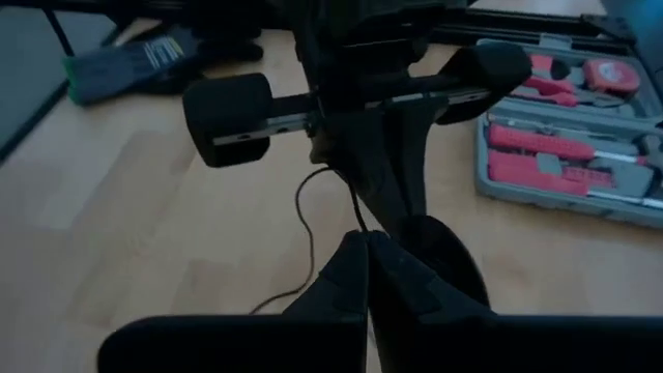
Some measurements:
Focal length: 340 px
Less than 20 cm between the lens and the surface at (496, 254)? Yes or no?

No

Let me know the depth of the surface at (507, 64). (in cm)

Approx. 18.7 cm

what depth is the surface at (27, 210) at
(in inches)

Approx. 13.2 in

